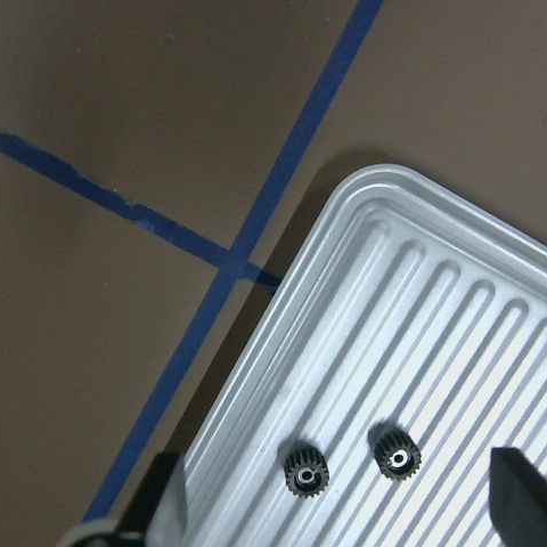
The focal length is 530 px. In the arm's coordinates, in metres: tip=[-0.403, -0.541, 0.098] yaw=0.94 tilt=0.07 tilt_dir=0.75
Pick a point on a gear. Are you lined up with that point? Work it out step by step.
Gear: pixel (307, 470)
Spot straight below the gripper: (305, 367)
Offset right in the picture ≈ -0.001 m
Offset up in the picture ≈ -0.049 m
Picture right, in the arm's axes = (cos(yaw), sin(yaw)) = (cos(0.94), sin(0.94)) = (0.590, 0.808)
Picture up, in the arm's axes = (-sin(yaw), cos(yaw)) = (-0.808, 0.590)
Move = offset right × picture right + offset up × picture up = -0.001 × (0.590, 0.808) + (-0.049) × (-0.808, 0.590) = (0.039, -0.030) m
New position = tip + move = (-0.403, -0.541) + (0.039, -0.030) = (-0.364, -0.571) m
Distance to move = √(0.039² + (-0.030)²) = 0.049 m
Lined up (within 0.02 m)? 0.049 ≥ 0.02, so no
